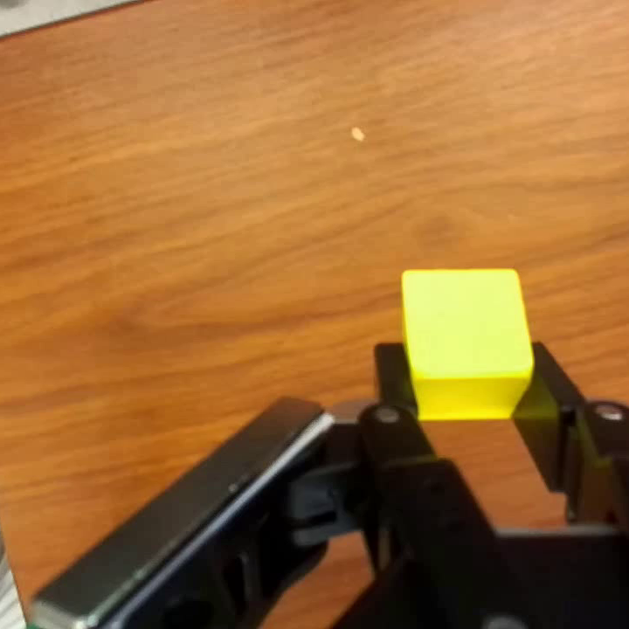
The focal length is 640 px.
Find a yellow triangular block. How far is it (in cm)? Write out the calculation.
Position in the image: (466, 321)
Edge pixels: (465, 269), (470, 420)
Size in the image = √((470 - 465)² + (420 - 269)²) = 151 px
Actual size ≈ 3.9 cm
Depth = focal length × actual size / size in the image = 640 × 3.9 / 151 = 16.5 cm
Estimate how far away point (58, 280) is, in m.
0.28
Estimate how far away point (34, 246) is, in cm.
27.4
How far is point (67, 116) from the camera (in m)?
0.27
